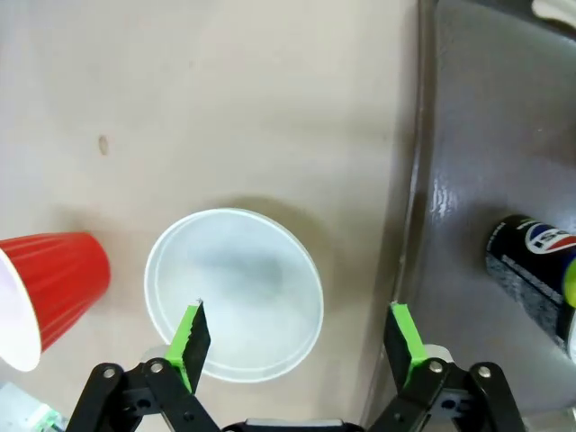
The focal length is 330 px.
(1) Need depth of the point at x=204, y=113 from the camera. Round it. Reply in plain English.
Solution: It's 22 centimetres away.
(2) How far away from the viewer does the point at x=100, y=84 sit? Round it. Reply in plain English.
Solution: Somewhere near 23 centimetres.
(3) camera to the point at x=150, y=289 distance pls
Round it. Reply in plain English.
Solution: I'd estimate 20 centimetres.
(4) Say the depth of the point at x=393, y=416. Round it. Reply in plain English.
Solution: The depth is 8 centimetres.
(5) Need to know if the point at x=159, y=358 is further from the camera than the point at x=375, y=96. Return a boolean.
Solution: false
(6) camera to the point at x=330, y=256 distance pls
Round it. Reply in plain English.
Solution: It's about 22 centimetres away.
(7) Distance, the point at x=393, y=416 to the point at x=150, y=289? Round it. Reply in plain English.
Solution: About 17 centimetres apart.
